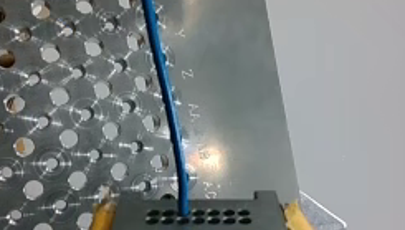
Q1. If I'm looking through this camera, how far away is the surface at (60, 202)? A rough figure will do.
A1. Roughly 23 cm

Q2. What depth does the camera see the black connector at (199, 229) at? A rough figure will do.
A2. Roughly 11 cm

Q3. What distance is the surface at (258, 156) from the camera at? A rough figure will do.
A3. Roughly 26 cm

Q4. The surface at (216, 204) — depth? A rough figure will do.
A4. Roughly 12 cm

